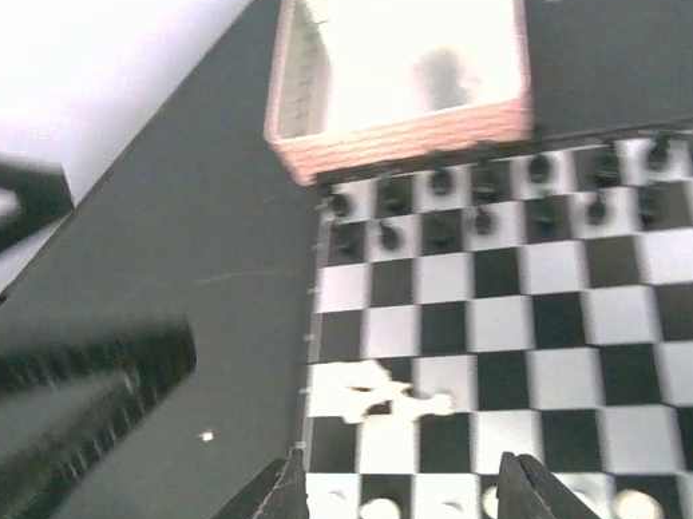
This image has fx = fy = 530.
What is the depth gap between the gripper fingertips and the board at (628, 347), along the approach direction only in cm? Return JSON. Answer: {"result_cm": 16.2}
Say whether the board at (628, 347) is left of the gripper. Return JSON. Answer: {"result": false}
